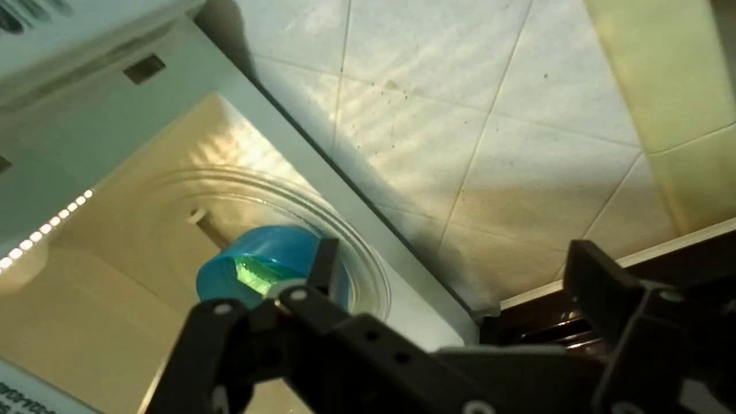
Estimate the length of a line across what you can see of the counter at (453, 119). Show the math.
True size ≈ 20.3 cm
Edges: (337, 164), (606, 61)
Size in pixels = √((606 − 337)² + (164 − 61)²) = 288 px
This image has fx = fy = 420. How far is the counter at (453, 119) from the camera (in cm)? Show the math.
Depth = focal length × true size / size in pixels = 420 × 20.3 / 288 = 29.6 cm
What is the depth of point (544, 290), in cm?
38.3
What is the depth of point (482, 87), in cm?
28.5
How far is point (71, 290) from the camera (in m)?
0.398
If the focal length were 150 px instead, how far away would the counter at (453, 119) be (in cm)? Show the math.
Depth = focal length × true size / size in pixels = 150 × 20.3 / 288 = 10.6 cm
